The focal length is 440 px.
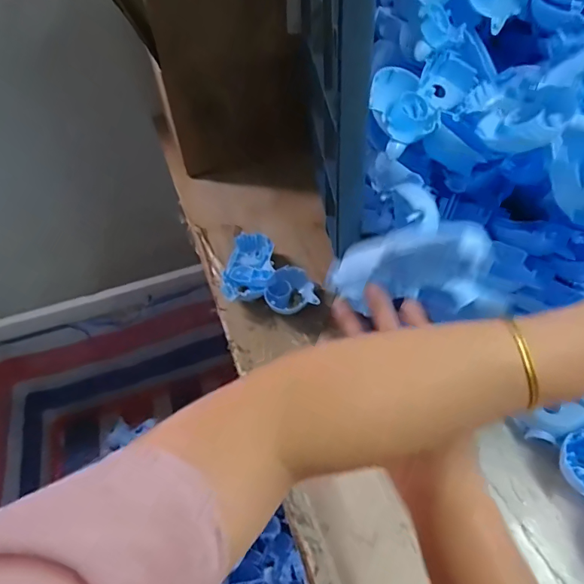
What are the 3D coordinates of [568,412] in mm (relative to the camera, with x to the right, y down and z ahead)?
(266, 116, 427)

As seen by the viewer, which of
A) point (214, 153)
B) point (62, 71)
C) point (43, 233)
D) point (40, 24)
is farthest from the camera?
point (43, 233)

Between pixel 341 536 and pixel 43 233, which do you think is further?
pixel 43 233

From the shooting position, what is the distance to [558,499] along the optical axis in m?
0.417

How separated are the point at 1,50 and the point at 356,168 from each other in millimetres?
945

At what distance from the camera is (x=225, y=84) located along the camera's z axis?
707 millimetres

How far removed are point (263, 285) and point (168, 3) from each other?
0.407 metres

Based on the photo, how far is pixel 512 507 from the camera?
41.3 cm

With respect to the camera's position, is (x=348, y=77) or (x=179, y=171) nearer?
(x=348, y=77)

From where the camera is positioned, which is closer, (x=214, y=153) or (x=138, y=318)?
(x=214, y=153)

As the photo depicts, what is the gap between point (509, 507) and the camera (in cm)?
41.2

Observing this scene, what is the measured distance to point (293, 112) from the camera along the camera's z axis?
2.459 ft

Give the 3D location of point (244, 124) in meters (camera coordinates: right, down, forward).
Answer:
(-0.081, -0.285, 0.754)

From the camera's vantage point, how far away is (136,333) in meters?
1.272

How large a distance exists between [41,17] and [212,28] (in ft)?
1.976

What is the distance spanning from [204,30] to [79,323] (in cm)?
70.6

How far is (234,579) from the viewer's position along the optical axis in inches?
33.69

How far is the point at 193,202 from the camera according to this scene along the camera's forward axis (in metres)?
0.747

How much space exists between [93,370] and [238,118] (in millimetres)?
857

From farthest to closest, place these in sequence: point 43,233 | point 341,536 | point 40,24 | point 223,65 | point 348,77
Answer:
point 43,233 → point 40,24 → point 223,65 → point 341,536 → point 348,77

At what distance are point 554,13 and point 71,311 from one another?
1012 millimetres

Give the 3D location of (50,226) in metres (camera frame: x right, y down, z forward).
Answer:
(-0.721, -0.197, 1.324)

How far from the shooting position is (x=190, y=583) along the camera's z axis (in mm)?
178
